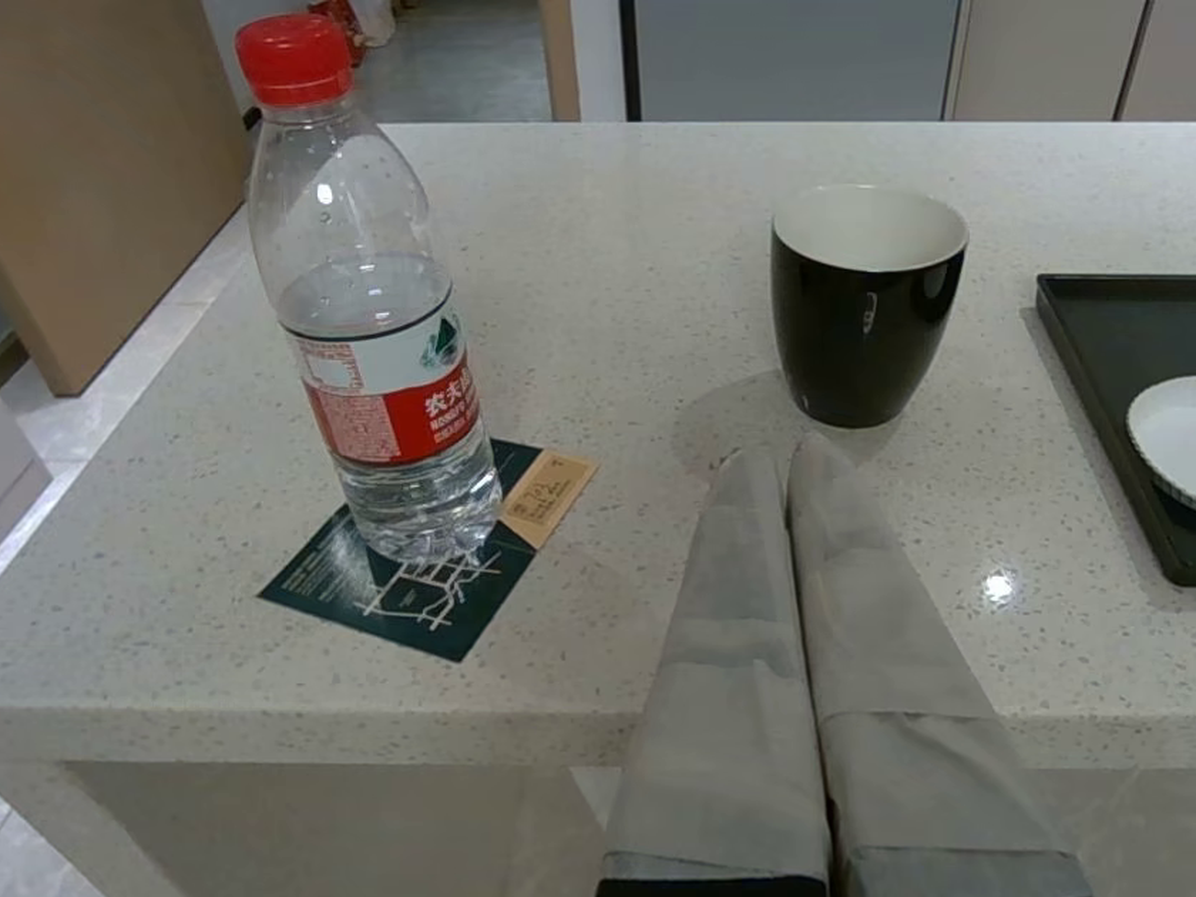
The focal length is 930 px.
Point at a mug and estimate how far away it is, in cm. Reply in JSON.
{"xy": [870, 244], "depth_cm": 47.9}
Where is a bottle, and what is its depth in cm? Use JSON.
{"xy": [338, 208], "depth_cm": 30.3}
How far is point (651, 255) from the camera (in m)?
0.627
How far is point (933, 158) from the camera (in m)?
0.744
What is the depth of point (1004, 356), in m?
0.532
